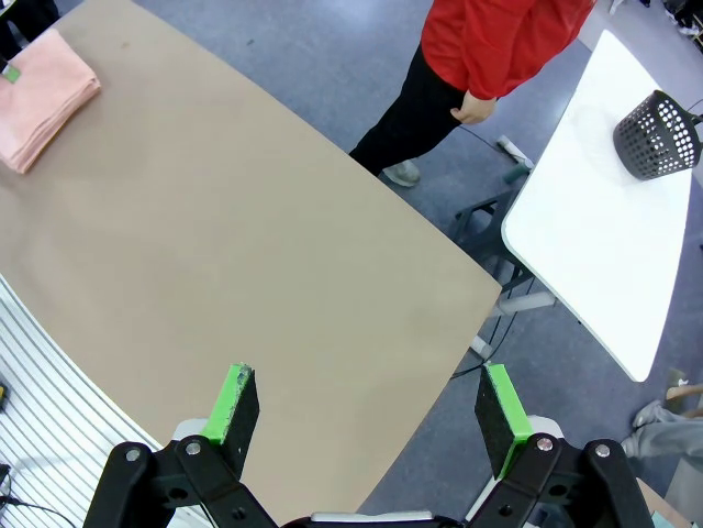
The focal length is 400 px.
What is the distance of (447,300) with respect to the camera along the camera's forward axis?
0.715 metres

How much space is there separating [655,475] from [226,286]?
9.102 feet

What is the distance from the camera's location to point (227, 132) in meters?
0.678

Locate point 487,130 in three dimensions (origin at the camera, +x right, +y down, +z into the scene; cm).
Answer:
(72.1, -75.8, 195.7)

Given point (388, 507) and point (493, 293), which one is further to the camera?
point (388, 507)

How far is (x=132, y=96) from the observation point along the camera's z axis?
646 millimetres

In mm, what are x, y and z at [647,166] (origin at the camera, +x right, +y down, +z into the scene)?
(842, -300, 885)

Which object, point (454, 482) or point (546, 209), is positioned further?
point (454, 482)

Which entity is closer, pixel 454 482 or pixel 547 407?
pixel 454 482

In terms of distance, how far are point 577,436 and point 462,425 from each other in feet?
2.389

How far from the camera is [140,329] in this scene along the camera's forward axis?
1.891 ft

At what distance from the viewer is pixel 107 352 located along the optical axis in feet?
1.816

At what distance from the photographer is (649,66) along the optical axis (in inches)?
88.41

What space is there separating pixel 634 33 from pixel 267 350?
343.0 centimetres

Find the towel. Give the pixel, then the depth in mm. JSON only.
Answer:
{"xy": [43, 96], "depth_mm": 548}

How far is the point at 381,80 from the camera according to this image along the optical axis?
185.0 centimetres

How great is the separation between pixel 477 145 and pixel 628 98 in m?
0.918

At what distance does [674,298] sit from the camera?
6.887 feet
